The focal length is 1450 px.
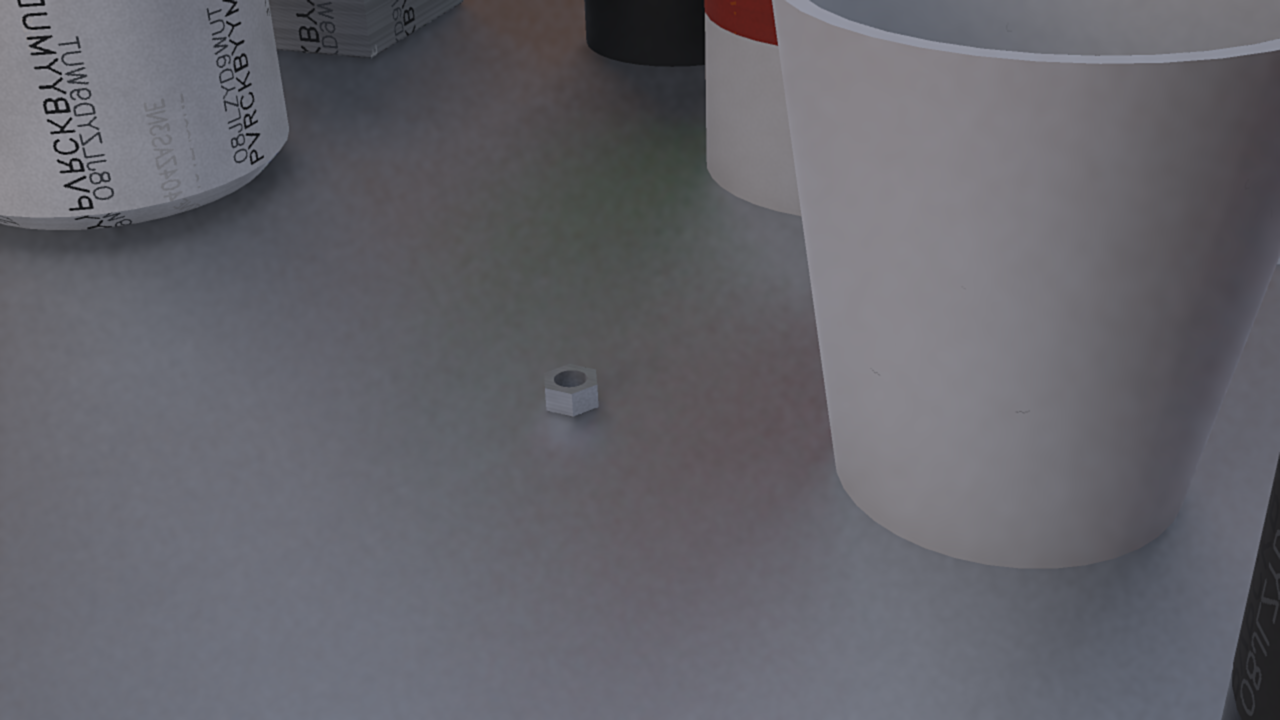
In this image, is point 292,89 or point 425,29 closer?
point 292,89

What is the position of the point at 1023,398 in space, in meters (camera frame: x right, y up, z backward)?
(0.054, -0.005, -0.203)

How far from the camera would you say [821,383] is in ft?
0.90

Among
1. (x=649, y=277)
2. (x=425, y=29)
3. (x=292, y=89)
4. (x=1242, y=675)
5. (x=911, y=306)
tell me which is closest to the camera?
(x=1242, y=675)

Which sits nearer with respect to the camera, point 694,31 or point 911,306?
point 911,306

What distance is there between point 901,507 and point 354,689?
8.7 centimetres

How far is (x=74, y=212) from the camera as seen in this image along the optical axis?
0.34 metres

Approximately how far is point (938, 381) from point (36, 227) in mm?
236

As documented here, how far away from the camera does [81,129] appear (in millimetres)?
329

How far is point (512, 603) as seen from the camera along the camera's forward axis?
21.9cm

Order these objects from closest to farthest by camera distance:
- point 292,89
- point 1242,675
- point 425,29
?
1. point 1242,675
2. point 292,89
3. point 425,29

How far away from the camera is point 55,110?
0.33 m

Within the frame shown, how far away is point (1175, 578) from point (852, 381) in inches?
2.25

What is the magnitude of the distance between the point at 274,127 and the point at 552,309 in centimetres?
11.0

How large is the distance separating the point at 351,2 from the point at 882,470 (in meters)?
0.28

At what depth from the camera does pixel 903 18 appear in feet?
0.79

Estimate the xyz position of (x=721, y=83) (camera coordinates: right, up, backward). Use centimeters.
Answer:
(1.9, 6.5, -34.3)

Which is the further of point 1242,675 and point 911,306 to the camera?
point 911,306

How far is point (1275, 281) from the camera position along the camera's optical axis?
30.3cm

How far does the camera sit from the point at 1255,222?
19.1 cm

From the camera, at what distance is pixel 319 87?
43.2 cm

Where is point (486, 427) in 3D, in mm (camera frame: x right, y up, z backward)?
(-28, -12, -263)

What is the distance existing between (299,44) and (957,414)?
1.032ft
